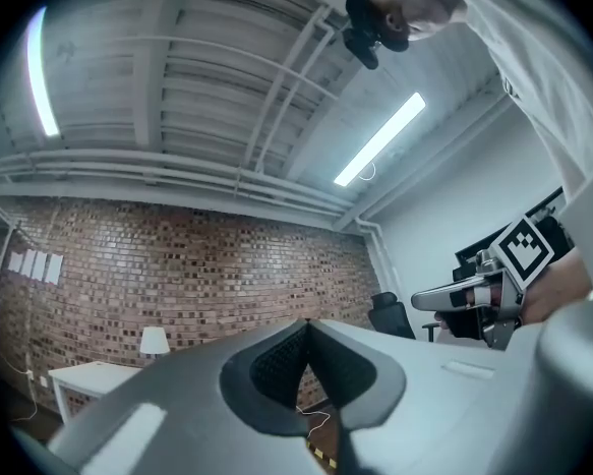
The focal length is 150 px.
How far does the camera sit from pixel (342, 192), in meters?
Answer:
About 2.78 meters.
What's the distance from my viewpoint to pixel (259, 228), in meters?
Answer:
Maybe 2.00 meters.
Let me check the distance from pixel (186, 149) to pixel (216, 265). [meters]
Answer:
They're about 1.55 meters apart.
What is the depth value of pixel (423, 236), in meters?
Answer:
2.01 meters.
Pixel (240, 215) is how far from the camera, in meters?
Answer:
Looks like 1.95 meters.
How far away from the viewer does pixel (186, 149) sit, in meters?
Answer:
Around 1.63 meters.
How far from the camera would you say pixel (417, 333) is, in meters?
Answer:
Roughly 1.78 meters.
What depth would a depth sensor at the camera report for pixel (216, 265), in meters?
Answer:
Estimated at 1.50 meters.
